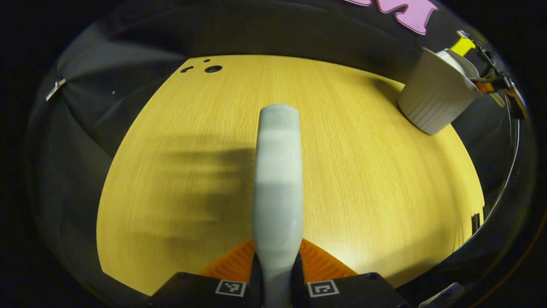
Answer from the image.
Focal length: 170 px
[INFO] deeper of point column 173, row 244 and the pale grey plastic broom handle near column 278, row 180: point column 173, row 244
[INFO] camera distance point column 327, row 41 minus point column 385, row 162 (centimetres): 14.1
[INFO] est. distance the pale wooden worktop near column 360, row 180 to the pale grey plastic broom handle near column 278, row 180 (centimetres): 19.0
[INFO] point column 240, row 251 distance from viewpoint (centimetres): 10.6
